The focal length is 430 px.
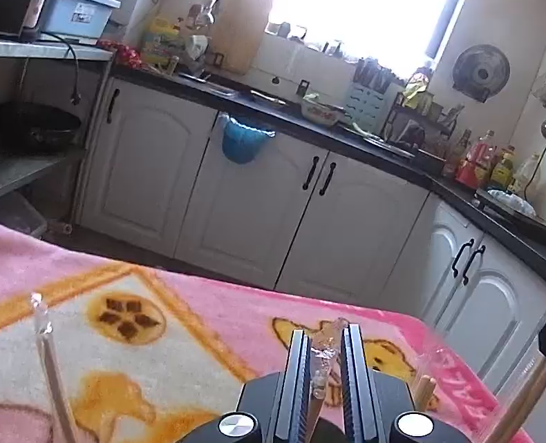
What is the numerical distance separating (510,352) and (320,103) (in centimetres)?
142.3

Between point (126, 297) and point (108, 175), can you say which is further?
point (108, 175)

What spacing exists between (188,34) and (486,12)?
1.460m

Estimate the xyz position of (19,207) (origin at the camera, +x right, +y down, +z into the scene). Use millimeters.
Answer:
(-755, -51, 1103)

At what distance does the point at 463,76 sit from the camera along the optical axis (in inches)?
73.57

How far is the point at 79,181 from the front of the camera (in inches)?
57.58

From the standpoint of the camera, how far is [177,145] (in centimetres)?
145.8

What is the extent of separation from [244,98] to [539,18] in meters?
1.642

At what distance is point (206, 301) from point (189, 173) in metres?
1.020

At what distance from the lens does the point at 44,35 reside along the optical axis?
0.963 m

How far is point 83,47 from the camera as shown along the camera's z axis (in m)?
1.148

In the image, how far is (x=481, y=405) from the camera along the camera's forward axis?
0.492 metres

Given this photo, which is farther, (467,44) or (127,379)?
(467,44)

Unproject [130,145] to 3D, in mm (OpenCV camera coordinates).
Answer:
(-515, -275, 1459)

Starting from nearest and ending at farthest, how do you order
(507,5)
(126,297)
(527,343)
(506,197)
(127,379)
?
(127,379) → (126,297) → (527,343) → (506,197) → (507,5)

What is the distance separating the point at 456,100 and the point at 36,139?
1812 millimetres

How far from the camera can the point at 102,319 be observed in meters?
0.423

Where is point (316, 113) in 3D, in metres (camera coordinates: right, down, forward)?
(0.175, -0.455, 1.749)

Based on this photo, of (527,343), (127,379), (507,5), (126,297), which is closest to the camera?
(127,379)

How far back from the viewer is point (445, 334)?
1.130 m

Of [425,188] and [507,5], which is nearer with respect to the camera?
[425,188]

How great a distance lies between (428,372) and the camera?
1.788ft

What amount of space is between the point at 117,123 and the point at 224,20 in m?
0.737
